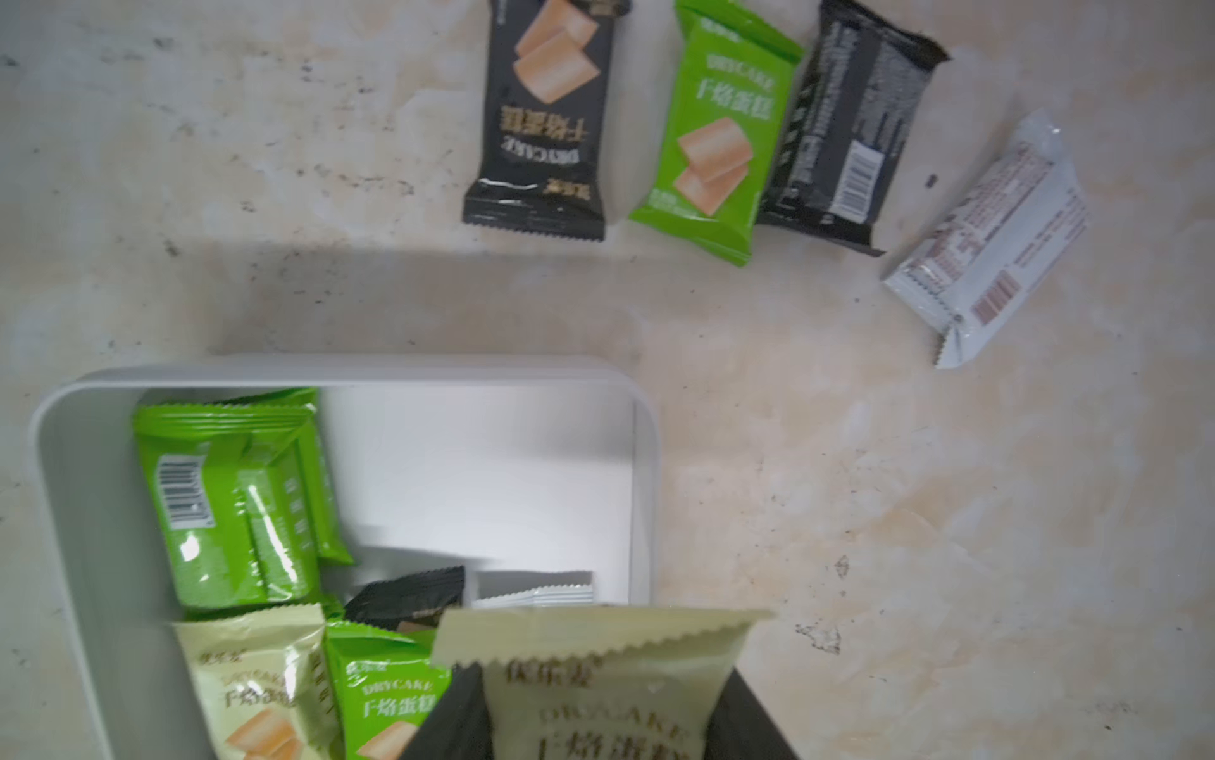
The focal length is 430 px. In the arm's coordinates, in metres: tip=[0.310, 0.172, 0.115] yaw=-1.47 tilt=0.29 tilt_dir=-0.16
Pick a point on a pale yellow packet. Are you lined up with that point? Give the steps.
Pale yellow packet: pixel (255, 658)
Spot straight below the gripper: (585, 474)
Gap right in the image ≈ -0.125 m
Gap up in the image ≈ -0.054 m
Image right, in the arm's axes = (cos(yaw), sin(yaw)) = (cos(-1.47), sin(-1.47)) = (0.101, -0.995)
Image up, in the arm's axes = (-sin(yaw), cos(yaw)) = (0.995, 0.101)
Move = gap right × image right + gap up × image up = -0.125 × (0.101, -0.995) + (-0.054) × (0.995, 0.101) = (-0.066, 0.119) m
Target = tip + move = (0.310, 0.172) + (-0.066, 0.119) = (0.244, 0.291) m
Distance to move = √((-0.066)² + 0.119²) = 0.136 m
Lined up (within 0.02 m)? 0.136 ≥ 0.02, so no
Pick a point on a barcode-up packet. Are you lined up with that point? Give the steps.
Barcode-up packet: pixel (968, 275)
Spot straight below the gripper: (585, 474)
Gap right in the image ≈ 0.160 m
Gap up in the image ≈ 0.082 m
Image right, in the arm's axes = (cos(yaw), sin(yaw)) = (cos(-1.47), sin(-1.47)) = (0.101, -0.995)
Image up, in the arm's axes = (-sin(yaw), cos(yaw)) = (0.995, 0.101)
Move = gap right × image right + gap up × image up = 0.160 × (0.101, -0.995) + 0.082 × (0.995, 0.101) = (0.098, -0.151) m
Target = tip + move = (0.310, 0.172) + (0.098, -0.151) = (0.408, 0.021) m
Distance to move = √(0.098² + (-0.151)²) = 0.180 m
Lined up (within 0.02 m)? 0.180 ≥ 0.02, so no
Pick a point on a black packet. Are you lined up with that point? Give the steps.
Black packet: pixel (871, 67)
Spot straight below the gripper: (585, 474)
Gap right in the image ≈ 0.106 m
Gap up in the image ≈ 0.151 m
Image right, in the arm's axes = (cos(yaw), sin(yaw)) = (cos(-1.47), sin(-1.47)) = (0.101, -0.995)
Image up, in the arm's axes = (-sin(yaw), cos(yaw)) = (0.995, 0.101)
Move = gap right × image right + gap up × image up = 0.106 × (0.101, -0.995) + 0.151 × (0.995, 0.101) = (0.161, -0.090) m
Target = tip + move = (0.310, 0.172) + (0.161, -0.090) = (0.471, 0.082) m
Distance to move = √(0.161² + (-0.090)²) = 0.184 m
Lined up (within 0.02 m)? 0.184 ≥ 0.02, so no
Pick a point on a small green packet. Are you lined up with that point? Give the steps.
Small green packet: pixel (740, 59)
Spot straight below the gripper: (585, 474)
Gap right in the image ≈ 0.056 m
Gap up in the image ≈ 0.151 m
Image right, in the arm's axes = (cos(yaw), sin(yaw)) = (cos(-1.47), sin(-1.47)) = (0.101, -0.995)
Image up, in the arm's axes = (-sin(yaw), cos(yaw)) = (0.995, 0.101)
Move = gap right × image right + gap up × image up = 0.056 × (0.101, -0.995) + 0.151 × (0.995, 0.101) = (0.156, -0.040) m
Target = tip + move = (0.310, 0.172) + (0.156, -0.040) = (0.466, 0.132) m
Distance to move = √(0.156² + (-0.040)²) = 0.161 m
Lined up (within 0.02 m)? 0.161 ≥ 0.02, so no
